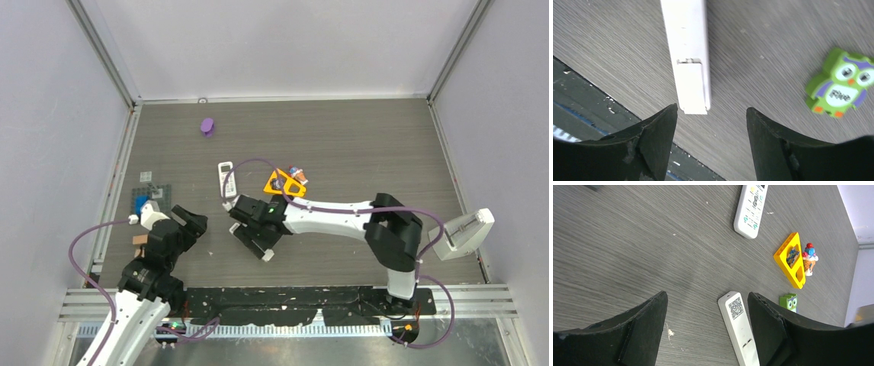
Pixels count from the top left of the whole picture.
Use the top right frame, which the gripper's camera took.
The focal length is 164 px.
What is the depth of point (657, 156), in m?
0.10
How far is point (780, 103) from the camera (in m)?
0.20
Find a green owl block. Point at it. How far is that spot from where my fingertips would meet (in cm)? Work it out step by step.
Where the fingertips would meet: at (711, 109), depth ≈ 14.9 cm
Green owl block: at (839, 88), depth ≈ 16.7 cm
Ahead = object depth - fingertip depth = 16.7 - 14.9 = 1.8 cm
Right of the fingertips ≈ 13.2 cm
Down from the fingertips ≈ -2.0 cm
Total distance = √(ahead² + right² + down²) = √(1.8² + 13.2² + (-2.0)²) = 13.5 cm
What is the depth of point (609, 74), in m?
0.19
